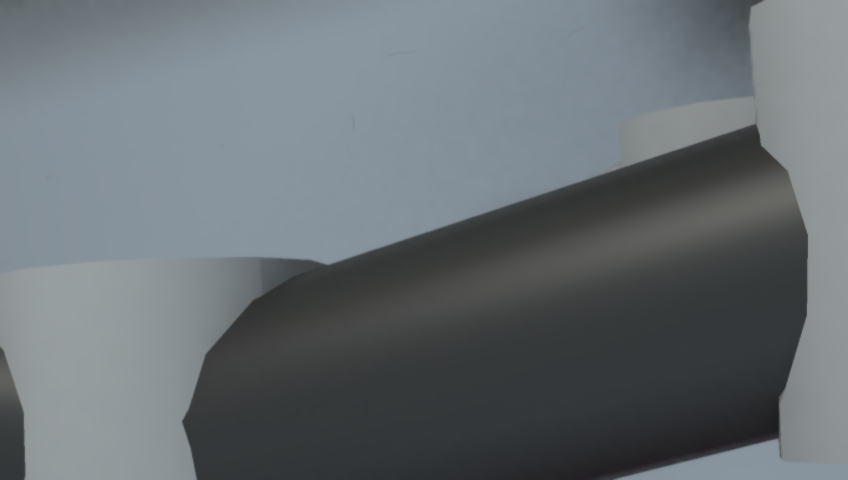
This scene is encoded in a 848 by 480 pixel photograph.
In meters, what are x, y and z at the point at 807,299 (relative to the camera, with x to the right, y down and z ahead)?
(0.093, 0.014, 0.404)

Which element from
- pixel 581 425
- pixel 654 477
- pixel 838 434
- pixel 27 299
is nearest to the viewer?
pixel 838 434

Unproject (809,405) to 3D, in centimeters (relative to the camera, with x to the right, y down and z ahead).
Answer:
(9.4, 4.0, 40.4)

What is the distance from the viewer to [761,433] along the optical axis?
0.433 m

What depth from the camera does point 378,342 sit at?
1.489ft

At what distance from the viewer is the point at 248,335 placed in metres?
0.478

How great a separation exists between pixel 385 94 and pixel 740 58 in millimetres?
171

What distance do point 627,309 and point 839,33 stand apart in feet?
0.282

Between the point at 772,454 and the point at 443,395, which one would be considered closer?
the point at 443,395

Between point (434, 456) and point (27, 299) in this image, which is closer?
point (434, 456)

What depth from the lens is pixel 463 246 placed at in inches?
18.01

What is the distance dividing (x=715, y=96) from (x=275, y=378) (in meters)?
0.392

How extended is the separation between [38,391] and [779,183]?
221 millimetres

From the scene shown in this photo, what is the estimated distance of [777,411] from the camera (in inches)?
16.70

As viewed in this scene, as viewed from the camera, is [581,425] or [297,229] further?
[297,229]

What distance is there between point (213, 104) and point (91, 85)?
0.058 metres

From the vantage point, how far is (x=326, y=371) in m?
0.459

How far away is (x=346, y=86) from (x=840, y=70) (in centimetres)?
41.8

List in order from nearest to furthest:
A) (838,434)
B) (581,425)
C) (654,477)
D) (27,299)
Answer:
(838,434)
(581,425)
(27,299)
(654,477)

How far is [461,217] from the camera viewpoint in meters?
0.786

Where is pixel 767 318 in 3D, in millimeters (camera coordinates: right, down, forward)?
(84, 19, 408)

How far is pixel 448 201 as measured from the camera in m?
0.786

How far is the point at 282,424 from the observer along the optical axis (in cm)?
46.5
